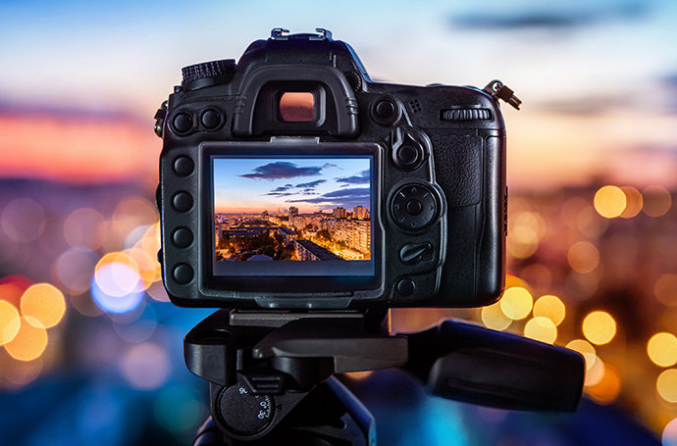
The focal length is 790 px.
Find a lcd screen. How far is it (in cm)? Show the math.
Position in the image: (293, 216)
Edge pixels: (213, 214), (370, 216)
Size in the image = √((370 − 213)² + (216 − 214)²) = 157 px
True size ≈ 6.1 cm
Depth = focal length × true size / size in the image = 790 × 6.1 / 157 = 30.7 cm
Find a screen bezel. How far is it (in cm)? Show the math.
Position in the image: (288, 280)
Edge pixels: (202, 206), (381, 233)
Size in the image = √((381 − 202)² + (233 − 206)²) = 181 px
True size ≈ 7.0 cm
Depth = focal length × true size / size in the image = 790 × 7.0 / 181 = 30.6 cm
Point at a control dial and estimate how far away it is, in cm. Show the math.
Position in the image: (208, 70)
Edge pixels: (183, 74), (235, 65)
Size in the image = √((235 − 183)² + (74 − 65)²) = 53 px
True size ≈ 2.1 cm
Depth = focal length × true size / size in the image = 790 × 2.1 / 53 = 31.3 cm
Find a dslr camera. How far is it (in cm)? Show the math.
Position in the image: (329, 184)
Edge pixels: (161, 167), (505, 205)
Size in the image = √((505 − 161)² + (205 − 167)²) = 346 px
True size ≈ 13.4 cm
Depth = focal length × true size / size in the image = 790 × 13.4 / 346 = 30.6 cm
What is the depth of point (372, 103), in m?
0.307
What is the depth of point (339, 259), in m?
0.308
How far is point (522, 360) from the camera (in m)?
0.296
